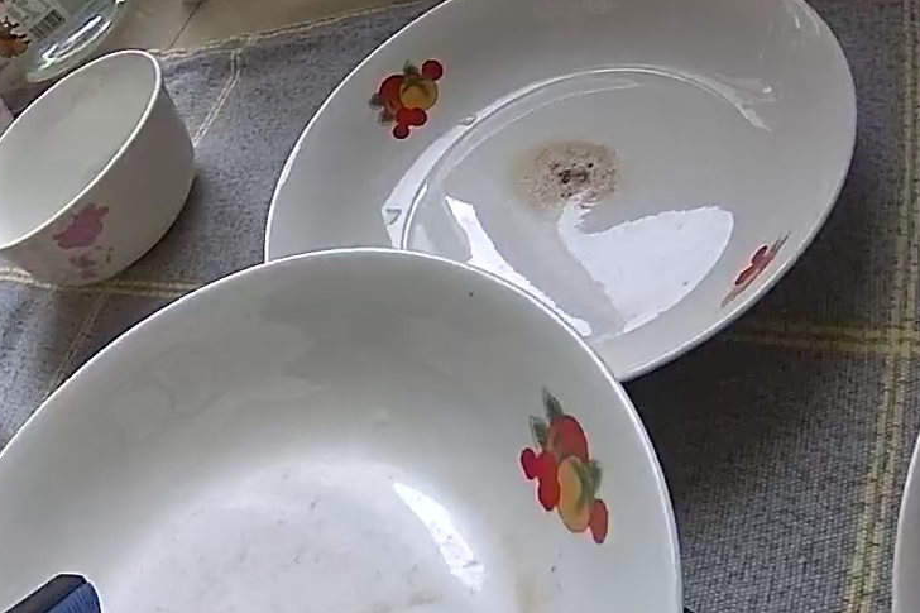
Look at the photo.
Q1. Suppose someone pokes the bowl at pixel (86, 199) so it slides right in the picture; does it go toward the centre or away from the centre of the frame?
A1. Toward the centre

Q2. Which way should the bowl at pixel (86, 199) slide to reach the nearer side edge of the photo, left or right?
A2. Left

